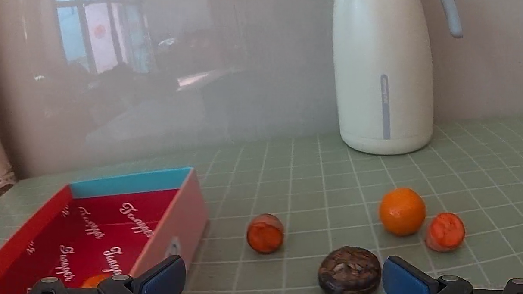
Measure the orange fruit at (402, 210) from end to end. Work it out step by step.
Real size ≈ 3.8 cm
Opposite edges: (391, 232), (413, 190)
Size in pixels = √((413 - 391)² + (232 - 190)²) = 47 px
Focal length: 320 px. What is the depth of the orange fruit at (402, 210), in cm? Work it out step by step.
Depth = focal length · real size / size in pixels = 320 · 3.8 / 47 = 25.9 cm
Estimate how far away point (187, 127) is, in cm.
52.1
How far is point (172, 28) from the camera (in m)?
0.450
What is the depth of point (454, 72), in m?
0.445
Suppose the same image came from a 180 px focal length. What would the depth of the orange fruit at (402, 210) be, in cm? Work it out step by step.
Depth = focal length · real size / size in pixels = 180 · 3.8 / 47 = 14.6 cm
